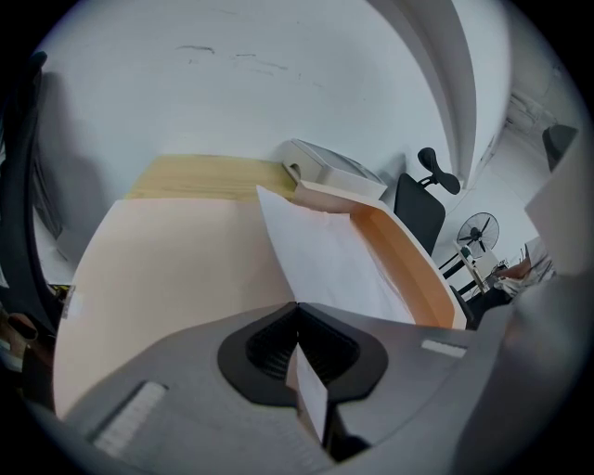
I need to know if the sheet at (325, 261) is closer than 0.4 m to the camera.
yes
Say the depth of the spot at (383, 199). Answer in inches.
Close to 32.3 in.
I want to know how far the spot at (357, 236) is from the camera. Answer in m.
0.270 m.
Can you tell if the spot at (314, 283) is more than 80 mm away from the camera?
yes
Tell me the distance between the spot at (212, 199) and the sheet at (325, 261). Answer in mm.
Straight line: 190 mm.
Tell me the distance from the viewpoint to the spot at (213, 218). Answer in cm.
About 17.0 cm from the camera.
